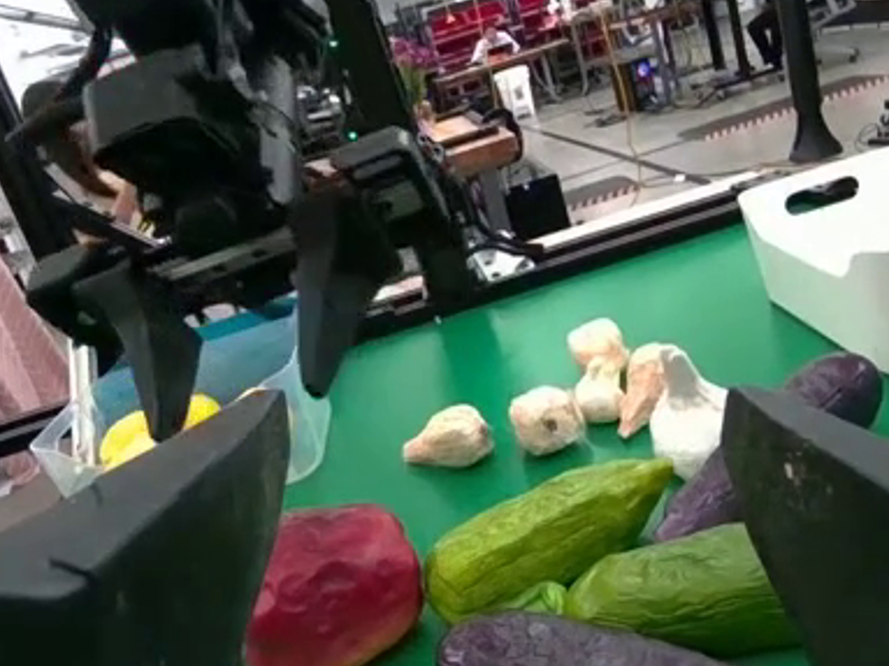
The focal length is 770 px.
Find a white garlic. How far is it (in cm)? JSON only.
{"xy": [688, 418], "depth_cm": 40.3}
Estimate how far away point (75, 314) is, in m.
0.335
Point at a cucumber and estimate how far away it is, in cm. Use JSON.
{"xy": [574, 520], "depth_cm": 34.2}
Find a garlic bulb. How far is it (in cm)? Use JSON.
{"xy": [456, 439], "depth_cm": 49.9}
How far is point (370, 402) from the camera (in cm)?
65.8
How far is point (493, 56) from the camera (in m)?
4.837
